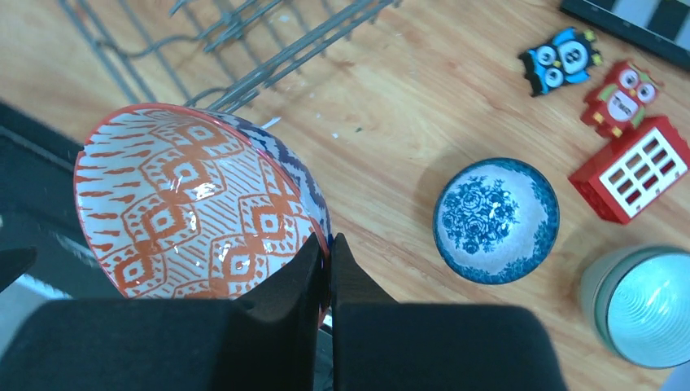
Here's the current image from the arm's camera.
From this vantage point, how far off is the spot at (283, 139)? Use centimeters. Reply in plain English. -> The distance between the lens and the spot at (283, 139) is 36 cm.
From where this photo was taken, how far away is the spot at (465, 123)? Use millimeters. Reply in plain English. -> From the lens, the spot at (465, 123) is about 365 mm away.
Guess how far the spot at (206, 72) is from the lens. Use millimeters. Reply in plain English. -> From where the picture was taken, the spot at (206, 72) is about 349 mm away.
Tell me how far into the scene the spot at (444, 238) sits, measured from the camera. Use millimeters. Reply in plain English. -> From the lens, the spot at (444, 238) is about 348 mm away.
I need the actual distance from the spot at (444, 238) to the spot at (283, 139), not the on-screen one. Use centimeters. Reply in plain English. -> distance from the spot at (444, 238) to the spot at (283, 139) is roughly 19 cm
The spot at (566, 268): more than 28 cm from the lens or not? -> Yes
